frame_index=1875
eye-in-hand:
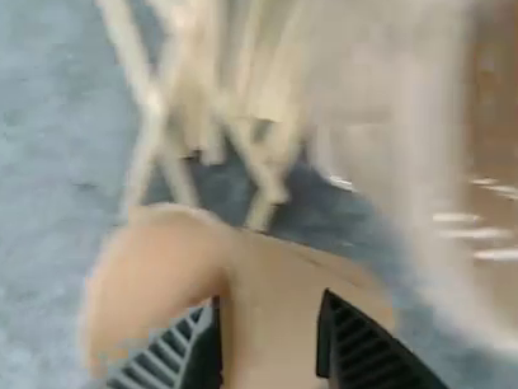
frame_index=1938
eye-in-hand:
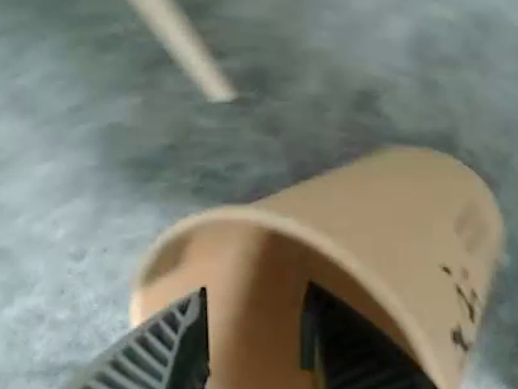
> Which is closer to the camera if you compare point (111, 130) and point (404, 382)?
Point (404, 382) is in front.
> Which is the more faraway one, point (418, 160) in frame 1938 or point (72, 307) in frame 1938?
point (72, 307) in frame 1938
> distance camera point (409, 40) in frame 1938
15.4cm, roughly.
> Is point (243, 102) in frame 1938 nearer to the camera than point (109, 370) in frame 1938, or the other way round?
Point (109, 370) in frame 1938.
